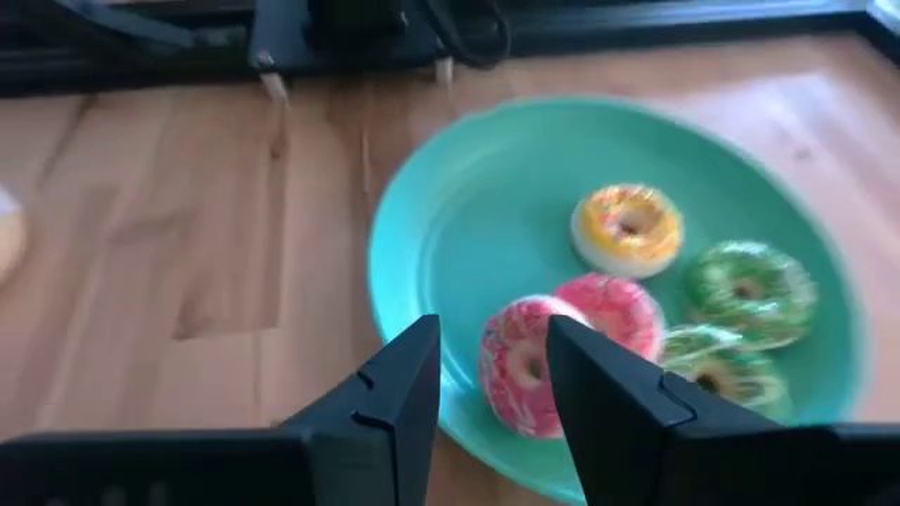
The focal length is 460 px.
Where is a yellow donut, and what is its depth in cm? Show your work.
Position in the image: (626, 218)
Opposite edges: (573, 231), (682, 231)
Size in the image = 682 - 573 = 109 px
True size ~ 4.9 cm
Distance = focal length * true size / size in the image = 460 * 4.9 / 109 = 20.7 cm
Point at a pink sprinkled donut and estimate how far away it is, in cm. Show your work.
Position in the image: (513, 371)
Opposite edges: (512, 427), (543, 296)
Size in the image = sqrt((543 - 512)**2 + (427 - 296)**2) = 135 px
True size ~ 4.7 cm
Distance = focal length * true size / size in the image = 460 * 4.7 / 135 = 16.0 cm
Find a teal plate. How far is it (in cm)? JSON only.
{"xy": [470, 246], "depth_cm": 21.9}
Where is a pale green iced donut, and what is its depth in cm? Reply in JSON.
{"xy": [751, 288], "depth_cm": 19.2}
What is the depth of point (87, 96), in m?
0.288
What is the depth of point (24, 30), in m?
0.298
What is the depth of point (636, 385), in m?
0.070
